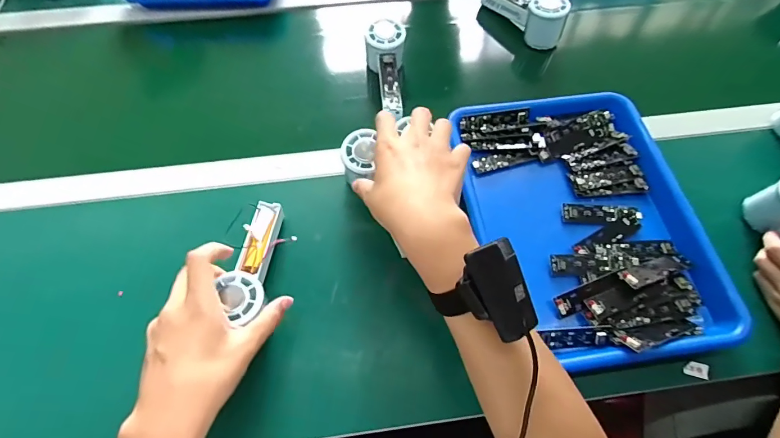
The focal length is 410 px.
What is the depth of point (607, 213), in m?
0.480
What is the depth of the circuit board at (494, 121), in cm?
53.7
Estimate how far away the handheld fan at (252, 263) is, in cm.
43.3
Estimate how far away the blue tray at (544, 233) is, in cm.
47.8
